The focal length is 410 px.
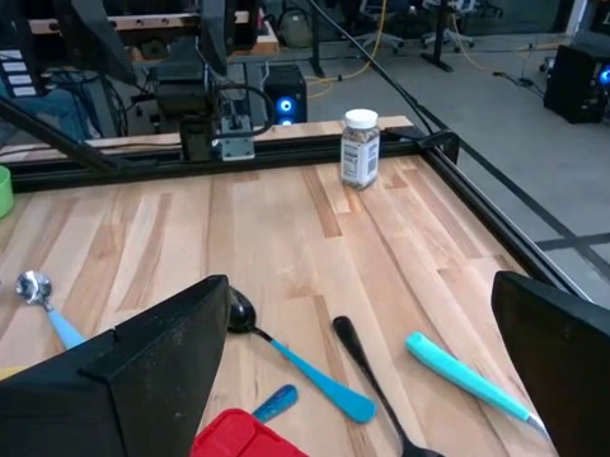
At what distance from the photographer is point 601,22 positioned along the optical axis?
302.2cm

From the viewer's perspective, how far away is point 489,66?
4365mm

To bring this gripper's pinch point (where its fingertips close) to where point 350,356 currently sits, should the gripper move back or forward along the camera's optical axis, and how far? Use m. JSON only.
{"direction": "forward", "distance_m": 0.261}

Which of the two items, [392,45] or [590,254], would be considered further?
[392,45]

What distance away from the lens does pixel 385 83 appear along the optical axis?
385.9 centimetres

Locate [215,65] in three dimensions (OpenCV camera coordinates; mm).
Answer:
(-71, -130, 335)

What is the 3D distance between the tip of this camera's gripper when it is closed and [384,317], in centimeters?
30.8

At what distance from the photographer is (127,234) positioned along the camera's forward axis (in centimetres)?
53.9

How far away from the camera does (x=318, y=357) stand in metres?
0.370

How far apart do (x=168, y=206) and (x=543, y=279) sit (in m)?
0.482

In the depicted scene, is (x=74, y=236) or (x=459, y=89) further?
(x=459, y=89)

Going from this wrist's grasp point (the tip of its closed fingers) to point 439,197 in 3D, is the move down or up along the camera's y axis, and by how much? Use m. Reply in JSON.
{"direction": "up", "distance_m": 0.063}

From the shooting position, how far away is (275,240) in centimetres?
51.6

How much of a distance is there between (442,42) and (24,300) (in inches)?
206.21

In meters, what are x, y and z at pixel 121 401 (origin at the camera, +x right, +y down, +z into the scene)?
(-0.028, 0.026, 0.064)

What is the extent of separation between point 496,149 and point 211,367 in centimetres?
299.6

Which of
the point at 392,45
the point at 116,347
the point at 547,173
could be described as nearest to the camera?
the point at 116,347

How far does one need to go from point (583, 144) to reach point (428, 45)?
2601 mm

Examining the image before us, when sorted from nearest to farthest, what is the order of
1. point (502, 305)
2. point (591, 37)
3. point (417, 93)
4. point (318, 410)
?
point (502, 305)
point (318, 410)
point (591, 37)
point (417, 93)

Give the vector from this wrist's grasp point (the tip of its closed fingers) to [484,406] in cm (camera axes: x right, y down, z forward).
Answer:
(12.5, 12.4, 21.1)

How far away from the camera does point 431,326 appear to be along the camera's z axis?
39.0 centimetres

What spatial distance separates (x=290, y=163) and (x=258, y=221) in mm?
163

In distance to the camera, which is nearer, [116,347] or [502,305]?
[116,347]

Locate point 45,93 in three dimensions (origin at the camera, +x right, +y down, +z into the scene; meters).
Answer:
(-0.990, -0.517, 1.636)

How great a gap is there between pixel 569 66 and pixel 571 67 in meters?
0.018

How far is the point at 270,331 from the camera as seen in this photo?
0.396 metres

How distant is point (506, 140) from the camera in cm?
283.7
